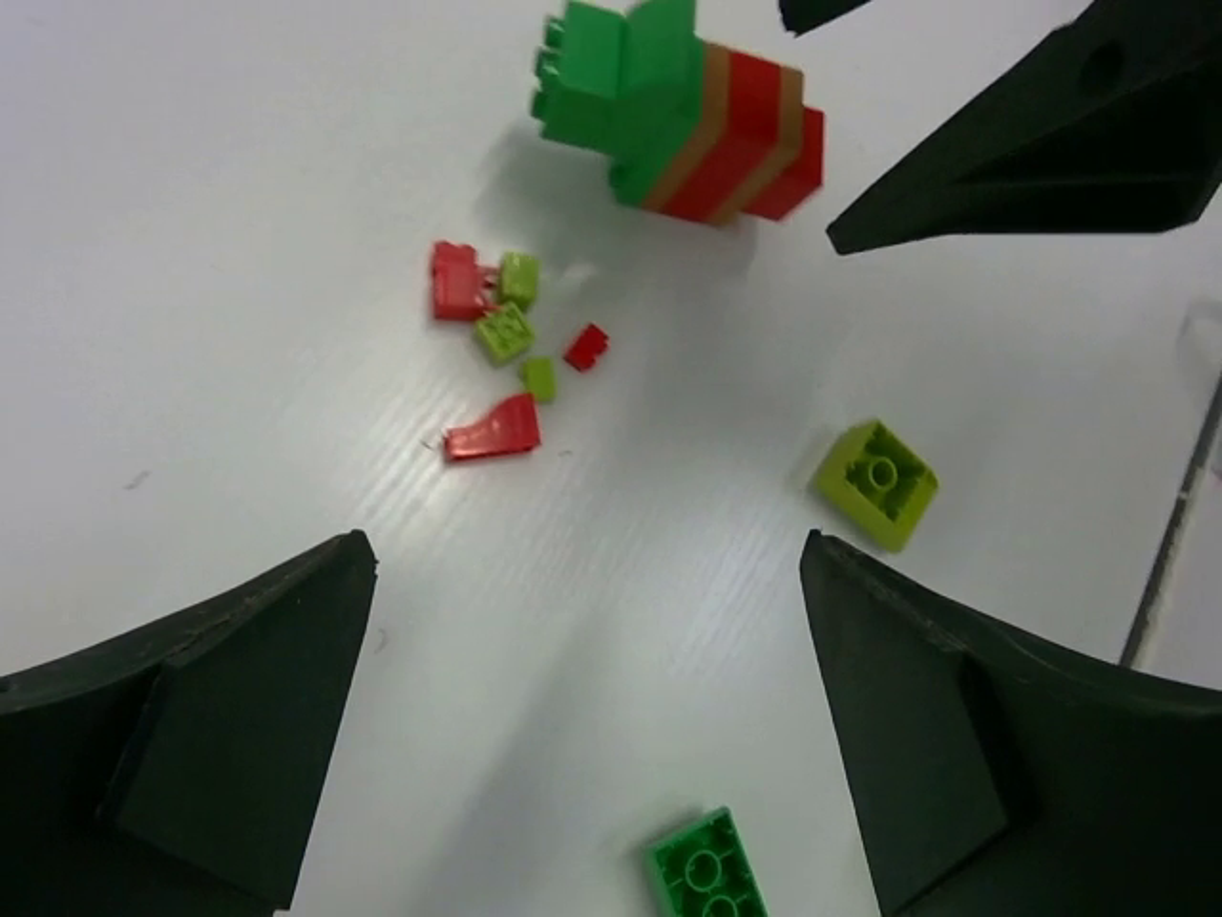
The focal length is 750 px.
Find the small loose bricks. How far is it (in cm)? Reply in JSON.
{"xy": [499, 354], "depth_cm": 26.6}
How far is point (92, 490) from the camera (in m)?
0.23
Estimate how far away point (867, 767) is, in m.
0.11
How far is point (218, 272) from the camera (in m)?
0.25
